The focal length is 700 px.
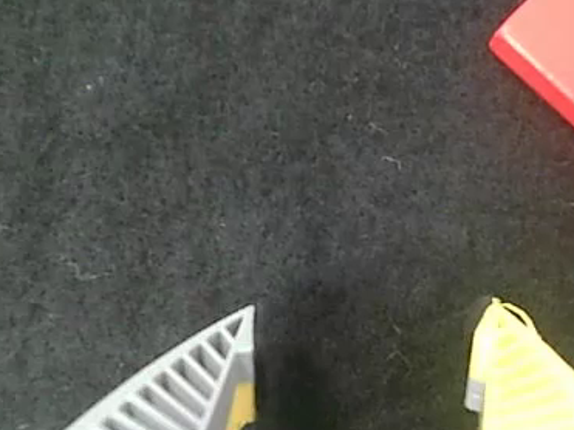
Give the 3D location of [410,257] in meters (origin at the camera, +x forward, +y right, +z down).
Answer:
(0.134, 0.024, 0.008)

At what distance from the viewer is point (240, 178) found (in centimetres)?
13.7

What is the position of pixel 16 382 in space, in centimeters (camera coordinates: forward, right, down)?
(13.6, -5.2, 3.2)

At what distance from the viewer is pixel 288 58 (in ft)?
0.46

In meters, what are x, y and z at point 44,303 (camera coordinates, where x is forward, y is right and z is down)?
(0.137, -0.047, 0.017)

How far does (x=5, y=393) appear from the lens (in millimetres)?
136

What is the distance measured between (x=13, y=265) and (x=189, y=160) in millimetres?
40

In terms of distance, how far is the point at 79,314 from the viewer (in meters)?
0.14

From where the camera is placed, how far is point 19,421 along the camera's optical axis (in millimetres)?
136

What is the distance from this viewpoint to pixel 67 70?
5.56 inches

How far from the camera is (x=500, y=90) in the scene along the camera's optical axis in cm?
13.6

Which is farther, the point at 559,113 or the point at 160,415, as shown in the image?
the point at 559,113

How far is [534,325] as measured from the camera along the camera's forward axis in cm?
13.2

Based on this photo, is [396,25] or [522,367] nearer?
[522,367]

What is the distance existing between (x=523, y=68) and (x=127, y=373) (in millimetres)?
95

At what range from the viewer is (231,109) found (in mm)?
139

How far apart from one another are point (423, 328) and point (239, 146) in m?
0.05

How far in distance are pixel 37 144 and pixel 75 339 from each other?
0.04m

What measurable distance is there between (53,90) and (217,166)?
0.04m

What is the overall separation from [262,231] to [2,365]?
5.6cm
